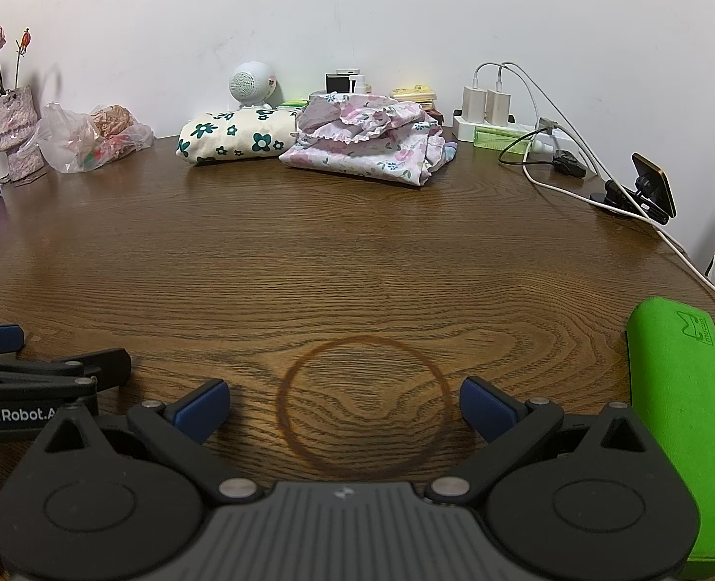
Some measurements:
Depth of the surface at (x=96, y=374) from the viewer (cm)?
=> About 12.9 cm from the camera.
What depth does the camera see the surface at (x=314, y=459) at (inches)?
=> Maybe 5.3 in.
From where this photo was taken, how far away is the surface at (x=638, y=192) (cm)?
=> About 32.7 cm.
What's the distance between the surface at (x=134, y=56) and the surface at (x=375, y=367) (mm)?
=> 798 mm or so.
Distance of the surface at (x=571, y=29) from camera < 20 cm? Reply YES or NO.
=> NO
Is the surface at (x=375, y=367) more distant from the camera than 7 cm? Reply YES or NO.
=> YES
